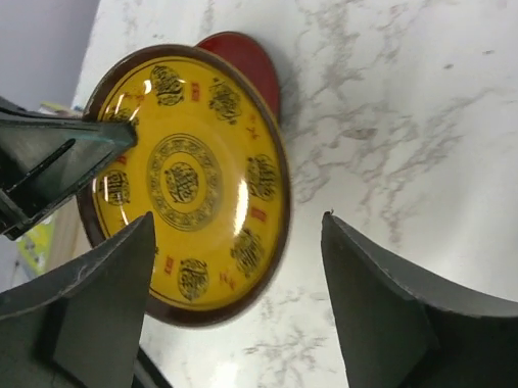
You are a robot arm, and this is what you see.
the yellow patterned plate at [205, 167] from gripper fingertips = 7.5 cm
